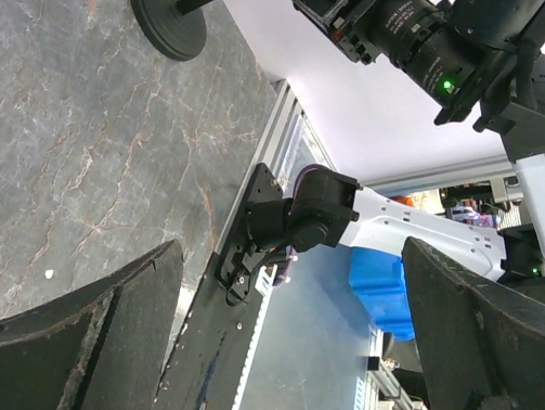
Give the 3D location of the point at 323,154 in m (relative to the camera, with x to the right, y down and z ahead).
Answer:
(0.103, -0.101, 0.845)

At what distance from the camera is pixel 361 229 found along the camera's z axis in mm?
491

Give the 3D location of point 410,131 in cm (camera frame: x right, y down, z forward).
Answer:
(26.0, -13.8, 78.3)

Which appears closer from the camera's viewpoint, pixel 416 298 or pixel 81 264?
pixel 416 298

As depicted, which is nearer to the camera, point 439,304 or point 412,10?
point 439,304

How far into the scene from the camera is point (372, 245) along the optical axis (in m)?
0.511

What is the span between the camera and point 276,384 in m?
0.579

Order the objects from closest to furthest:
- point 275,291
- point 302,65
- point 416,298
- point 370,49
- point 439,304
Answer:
point 439,304, point 416,298, point 370,49, point 275,291, point 302,65

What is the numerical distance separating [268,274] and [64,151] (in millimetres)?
328

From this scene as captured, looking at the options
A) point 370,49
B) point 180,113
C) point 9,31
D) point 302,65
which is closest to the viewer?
point 9,31

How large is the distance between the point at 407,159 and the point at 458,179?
10.7cm

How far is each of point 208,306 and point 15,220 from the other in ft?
0.742

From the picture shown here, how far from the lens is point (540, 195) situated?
37.6 cm

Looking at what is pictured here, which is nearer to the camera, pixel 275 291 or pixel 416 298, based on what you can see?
pixel 416 298

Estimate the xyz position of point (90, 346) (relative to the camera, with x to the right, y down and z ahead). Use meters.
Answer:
(-0.035, 0.027, 0.085)

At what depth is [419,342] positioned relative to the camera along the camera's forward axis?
12.4 centimetres

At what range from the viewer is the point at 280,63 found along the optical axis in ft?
2.402

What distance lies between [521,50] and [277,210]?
0.320 metres

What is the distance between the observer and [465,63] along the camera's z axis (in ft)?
1.053

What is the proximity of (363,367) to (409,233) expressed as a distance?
0.460 metres

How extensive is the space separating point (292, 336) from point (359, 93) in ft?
1.404

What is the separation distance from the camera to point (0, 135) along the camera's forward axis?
323 millimetres

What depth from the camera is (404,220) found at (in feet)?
1.619
